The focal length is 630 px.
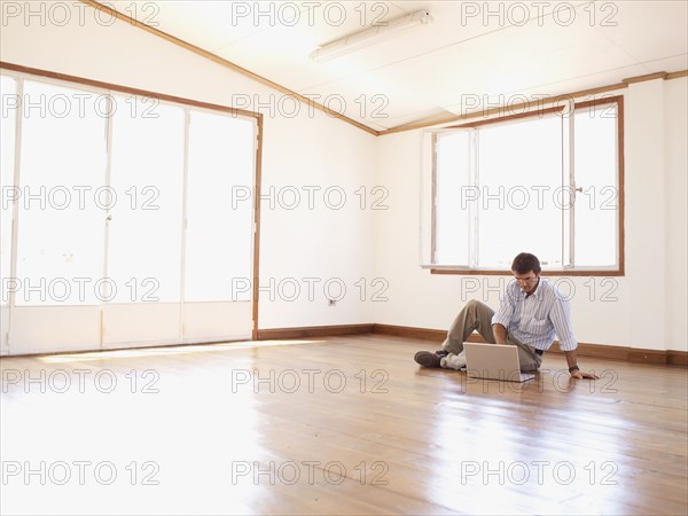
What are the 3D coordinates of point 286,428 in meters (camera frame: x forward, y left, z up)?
(2.79, 0.26, -0.75)

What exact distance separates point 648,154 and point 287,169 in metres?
3.67

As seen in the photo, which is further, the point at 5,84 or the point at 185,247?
the point at 185,247

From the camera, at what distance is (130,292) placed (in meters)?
5.93

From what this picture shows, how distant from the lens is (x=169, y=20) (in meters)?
5.86

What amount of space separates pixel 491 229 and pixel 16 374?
15.2 ft

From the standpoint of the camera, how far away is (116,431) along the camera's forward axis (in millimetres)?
2693

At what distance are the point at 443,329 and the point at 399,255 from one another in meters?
1.13

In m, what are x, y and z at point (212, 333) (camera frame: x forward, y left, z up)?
(6.51, 1.35, -0.77)

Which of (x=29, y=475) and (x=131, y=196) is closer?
(x=29, y=475)

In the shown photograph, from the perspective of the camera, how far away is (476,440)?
261cm

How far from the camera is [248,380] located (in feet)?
13.5

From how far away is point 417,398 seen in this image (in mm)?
3555

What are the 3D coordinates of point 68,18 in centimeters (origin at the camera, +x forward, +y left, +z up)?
(560, 244, 212)

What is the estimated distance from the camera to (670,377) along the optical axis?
4.60m

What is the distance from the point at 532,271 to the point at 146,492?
2.94 metres

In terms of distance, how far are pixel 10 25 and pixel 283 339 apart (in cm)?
389

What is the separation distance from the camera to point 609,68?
5.45 m

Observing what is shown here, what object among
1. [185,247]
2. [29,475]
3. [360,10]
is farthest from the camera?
[185,247]

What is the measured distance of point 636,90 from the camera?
5.58 meters

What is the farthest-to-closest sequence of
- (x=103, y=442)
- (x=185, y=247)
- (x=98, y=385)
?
(x=185, y=247) → (x=98, y=385) → (x=103, y=442)

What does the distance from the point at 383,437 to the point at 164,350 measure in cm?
362
